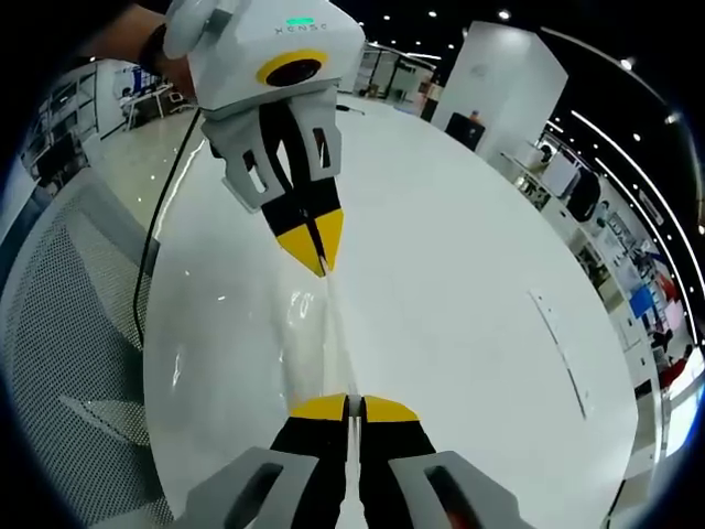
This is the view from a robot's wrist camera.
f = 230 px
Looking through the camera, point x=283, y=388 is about 6.9 inches away.
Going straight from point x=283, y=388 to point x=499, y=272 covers 14.9 inches.
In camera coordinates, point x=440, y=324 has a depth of 10.1 inches.
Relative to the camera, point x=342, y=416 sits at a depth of 3.2 inches.
